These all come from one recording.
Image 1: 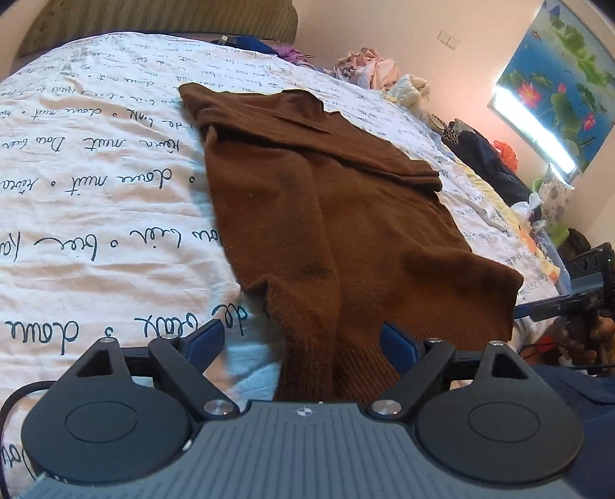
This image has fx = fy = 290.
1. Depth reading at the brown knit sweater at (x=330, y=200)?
0.278 metres
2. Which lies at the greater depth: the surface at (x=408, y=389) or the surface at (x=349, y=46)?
The surface at (x=349, y=46)
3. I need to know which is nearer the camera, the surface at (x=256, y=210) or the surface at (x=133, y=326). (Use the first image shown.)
The surface at (x=133, y=326)
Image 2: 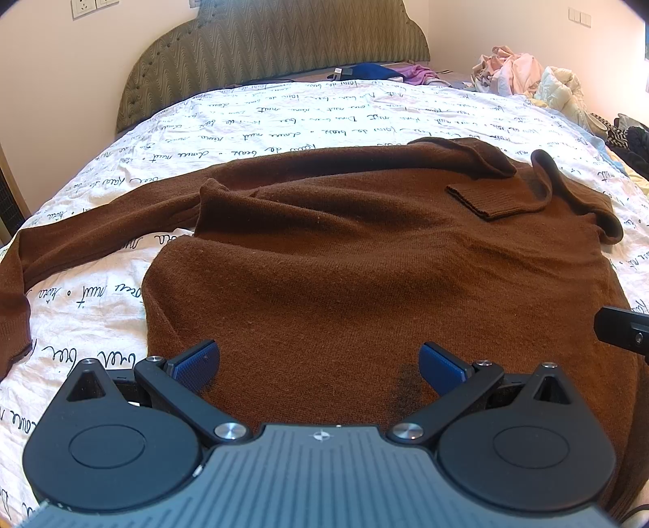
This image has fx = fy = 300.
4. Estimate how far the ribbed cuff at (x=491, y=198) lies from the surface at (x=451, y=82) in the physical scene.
1.290 metres
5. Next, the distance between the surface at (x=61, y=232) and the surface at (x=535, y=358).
0.449 metres
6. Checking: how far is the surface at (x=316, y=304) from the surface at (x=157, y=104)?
1.033 metres
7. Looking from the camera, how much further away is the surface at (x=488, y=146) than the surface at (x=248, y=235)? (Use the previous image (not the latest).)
0.845 metres
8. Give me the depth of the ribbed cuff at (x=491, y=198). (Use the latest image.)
0.269 metres
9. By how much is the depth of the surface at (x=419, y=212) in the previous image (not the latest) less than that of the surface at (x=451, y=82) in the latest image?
0.774 metres
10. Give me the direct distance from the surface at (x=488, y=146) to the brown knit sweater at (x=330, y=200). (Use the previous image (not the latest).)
1.214 metres
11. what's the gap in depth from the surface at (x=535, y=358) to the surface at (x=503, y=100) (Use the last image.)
0.428 metres
